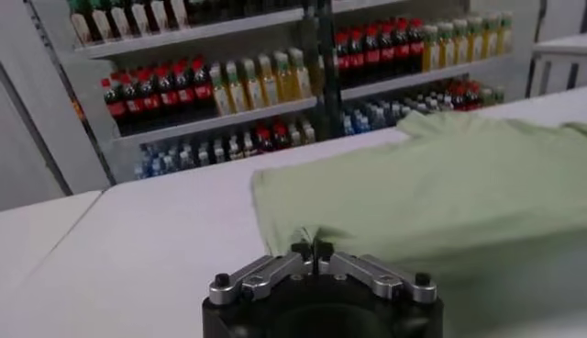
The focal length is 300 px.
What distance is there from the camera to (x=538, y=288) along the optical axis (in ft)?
0.937

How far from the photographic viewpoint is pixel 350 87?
1354 mm

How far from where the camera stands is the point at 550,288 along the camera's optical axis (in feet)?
0.931

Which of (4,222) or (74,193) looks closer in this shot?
(4,222)

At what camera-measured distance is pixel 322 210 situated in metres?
0.447

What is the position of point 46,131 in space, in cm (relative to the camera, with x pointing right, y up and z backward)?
(-146.6, 24.9, -177.5)

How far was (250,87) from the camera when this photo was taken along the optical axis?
1.293 meters

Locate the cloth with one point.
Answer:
(440, 185)

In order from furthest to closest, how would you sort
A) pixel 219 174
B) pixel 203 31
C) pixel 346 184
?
pixel 203 31 > pixel 219 174 > pixel 346 184

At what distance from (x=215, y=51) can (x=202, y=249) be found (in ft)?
4.336

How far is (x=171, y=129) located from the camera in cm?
127.1

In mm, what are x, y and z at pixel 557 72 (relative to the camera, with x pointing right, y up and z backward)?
(1929, 742, -2194)

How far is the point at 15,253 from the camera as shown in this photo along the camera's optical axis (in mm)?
470

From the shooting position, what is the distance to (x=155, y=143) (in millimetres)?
1535

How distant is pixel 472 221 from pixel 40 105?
7.177 feet

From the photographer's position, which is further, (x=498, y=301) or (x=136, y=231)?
(x=136, y=231)

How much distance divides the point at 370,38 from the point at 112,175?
1243mm

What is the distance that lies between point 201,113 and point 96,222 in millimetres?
871
